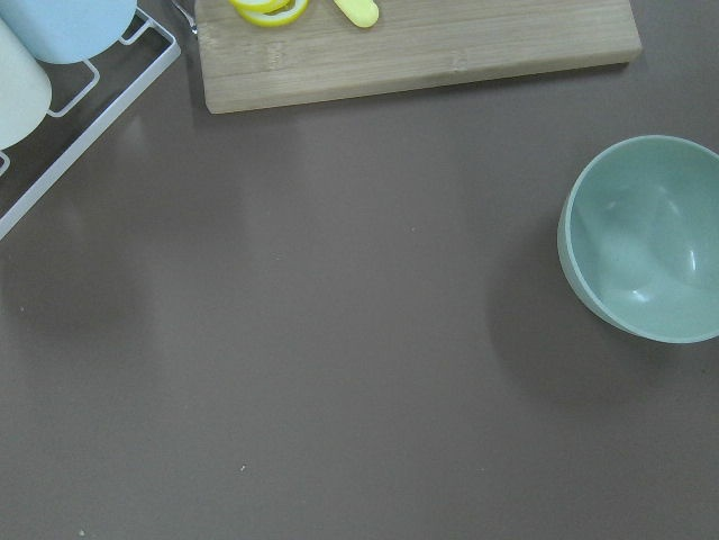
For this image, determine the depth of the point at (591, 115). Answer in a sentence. It's roughly 39.9 cm from the lens.
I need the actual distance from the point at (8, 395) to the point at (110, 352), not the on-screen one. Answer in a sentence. That's roughly 7.0 cm.
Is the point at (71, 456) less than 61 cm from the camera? Yes.
